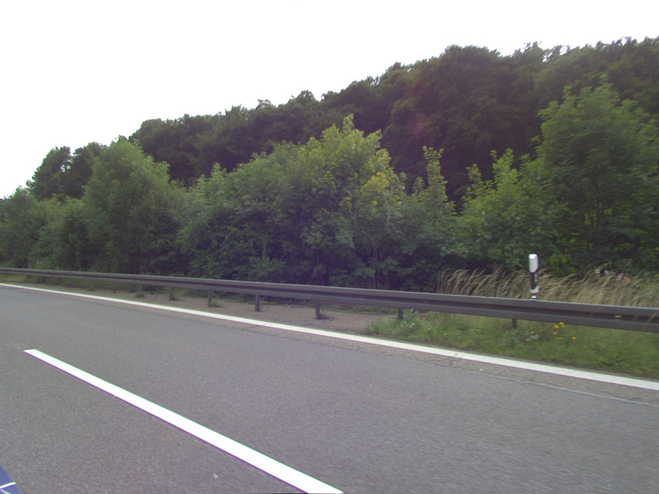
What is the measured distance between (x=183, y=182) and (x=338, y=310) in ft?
34.6

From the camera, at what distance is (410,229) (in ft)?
50.3

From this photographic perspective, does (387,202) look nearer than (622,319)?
No

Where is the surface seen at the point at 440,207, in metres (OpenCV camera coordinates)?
(3.56, -1.24, 13.47)

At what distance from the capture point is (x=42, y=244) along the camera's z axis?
2337 centimetres

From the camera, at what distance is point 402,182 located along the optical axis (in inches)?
559

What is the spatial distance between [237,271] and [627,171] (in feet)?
40.2

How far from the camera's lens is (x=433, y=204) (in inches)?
524

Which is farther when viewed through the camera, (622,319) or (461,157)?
(461,157)

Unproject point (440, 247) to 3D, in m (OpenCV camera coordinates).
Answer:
(3.40, 0.00, 12.97)

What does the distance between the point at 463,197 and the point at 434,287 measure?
3.44 meters

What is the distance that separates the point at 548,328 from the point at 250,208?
11385 mm

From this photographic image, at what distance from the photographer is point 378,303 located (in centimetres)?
769

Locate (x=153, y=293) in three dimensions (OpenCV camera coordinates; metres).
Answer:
(-7.07, 1.82, 16.08)

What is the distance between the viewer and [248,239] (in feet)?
47.8

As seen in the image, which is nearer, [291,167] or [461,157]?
[291,167]

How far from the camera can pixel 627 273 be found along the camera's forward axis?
516 inches

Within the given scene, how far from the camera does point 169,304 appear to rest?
39.6 feet

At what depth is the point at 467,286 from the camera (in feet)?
46.1

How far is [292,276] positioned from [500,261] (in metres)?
7.19

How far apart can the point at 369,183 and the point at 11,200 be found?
104ft

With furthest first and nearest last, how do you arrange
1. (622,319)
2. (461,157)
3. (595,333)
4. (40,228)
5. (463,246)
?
1. (461,157)
2. (40,228)
3. (463,246)
4. (595,333)
5. (622,319)

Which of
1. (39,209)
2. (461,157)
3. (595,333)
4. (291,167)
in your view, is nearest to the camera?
(595,333)
